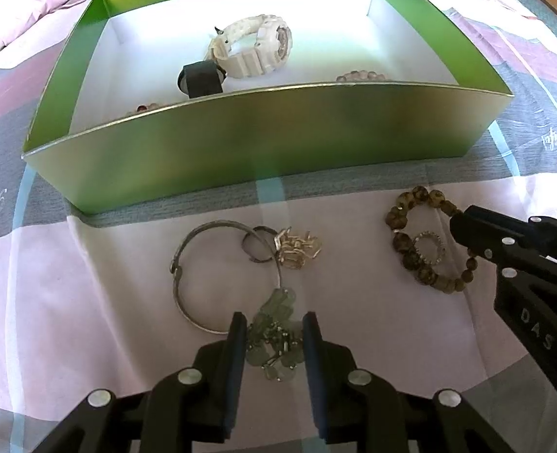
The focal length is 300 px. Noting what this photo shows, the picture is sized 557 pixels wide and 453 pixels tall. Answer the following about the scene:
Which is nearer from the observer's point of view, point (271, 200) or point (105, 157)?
point (105, 157)

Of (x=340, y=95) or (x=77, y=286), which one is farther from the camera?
(x=77, y=286)

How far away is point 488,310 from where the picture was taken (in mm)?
153

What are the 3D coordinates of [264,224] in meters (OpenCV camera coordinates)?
(-0.008, -0.001, 0.169)

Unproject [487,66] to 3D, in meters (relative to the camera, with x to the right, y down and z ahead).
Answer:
(0.140, -0.110, 0.143)

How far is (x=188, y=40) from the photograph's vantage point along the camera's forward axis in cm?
23.7

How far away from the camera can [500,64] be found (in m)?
0.262

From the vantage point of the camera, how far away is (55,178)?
123 millimetres

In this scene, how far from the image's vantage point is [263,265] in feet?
0.525

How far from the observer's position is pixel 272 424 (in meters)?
0.128

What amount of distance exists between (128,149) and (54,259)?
99 mm

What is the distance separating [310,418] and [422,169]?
0.560ft

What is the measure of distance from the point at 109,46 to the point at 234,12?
0.407 feet

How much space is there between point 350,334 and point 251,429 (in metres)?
0.072

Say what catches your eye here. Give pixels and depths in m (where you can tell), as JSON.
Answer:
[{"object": "small ring", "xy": [258, 243]}, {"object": "pale green bead bracelet", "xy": [272, 344]}, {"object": "patterned bedsheet", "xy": [44, 325], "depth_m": 0.137}, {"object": "silver bangle", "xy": [219, 271]}]

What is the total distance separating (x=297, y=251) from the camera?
0.503ft

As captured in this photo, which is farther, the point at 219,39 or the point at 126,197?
the point at 219,39

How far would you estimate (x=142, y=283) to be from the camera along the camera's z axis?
15.3 cm
